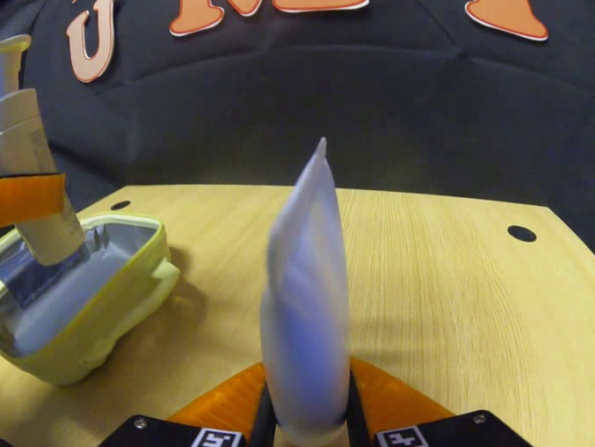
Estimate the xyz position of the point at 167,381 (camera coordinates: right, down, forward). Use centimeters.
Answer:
(-11.9, 16.0, 19.9)

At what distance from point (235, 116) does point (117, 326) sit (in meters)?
0.45

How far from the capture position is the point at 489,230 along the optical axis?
37.7 cm

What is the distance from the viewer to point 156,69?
450mm

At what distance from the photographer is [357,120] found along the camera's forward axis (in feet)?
1.47

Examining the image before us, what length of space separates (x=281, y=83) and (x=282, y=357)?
1.550ft

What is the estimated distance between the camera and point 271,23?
1.159ft

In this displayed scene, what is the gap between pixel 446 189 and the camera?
489mm

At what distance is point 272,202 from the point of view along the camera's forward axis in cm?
52.5

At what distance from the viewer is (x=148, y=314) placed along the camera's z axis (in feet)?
0.90

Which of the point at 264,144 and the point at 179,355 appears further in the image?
the point at 264,144

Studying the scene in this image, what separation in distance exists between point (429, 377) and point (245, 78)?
1.786ft

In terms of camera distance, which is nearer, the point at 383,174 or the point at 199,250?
the point at 199,250

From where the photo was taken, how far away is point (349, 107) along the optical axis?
17.13 inches

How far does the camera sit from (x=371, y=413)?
80 mm

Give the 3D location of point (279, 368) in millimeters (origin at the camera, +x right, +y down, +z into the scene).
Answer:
(-7, 61, 93)

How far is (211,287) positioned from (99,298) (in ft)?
0.45

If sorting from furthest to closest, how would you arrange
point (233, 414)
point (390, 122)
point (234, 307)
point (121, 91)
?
point (121, 91) → point (390, 122) → point (234, 307) → point (233, 414)

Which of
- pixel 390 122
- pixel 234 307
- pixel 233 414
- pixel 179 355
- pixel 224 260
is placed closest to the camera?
pixel 233 414

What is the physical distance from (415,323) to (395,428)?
0.651 ft

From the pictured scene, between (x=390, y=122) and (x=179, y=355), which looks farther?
(x=390, y=122)

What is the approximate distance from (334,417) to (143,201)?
0.66m

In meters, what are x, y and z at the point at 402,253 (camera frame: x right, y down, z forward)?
(0.138, 0.044, 0.350)
